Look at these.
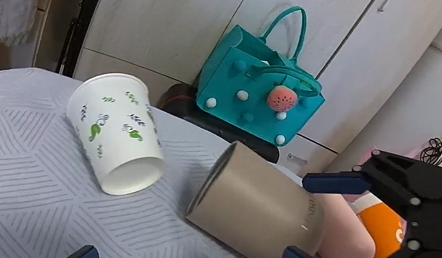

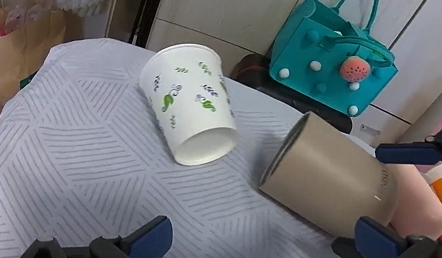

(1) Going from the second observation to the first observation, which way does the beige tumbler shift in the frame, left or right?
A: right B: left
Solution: B
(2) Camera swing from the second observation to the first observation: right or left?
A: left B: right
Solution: B
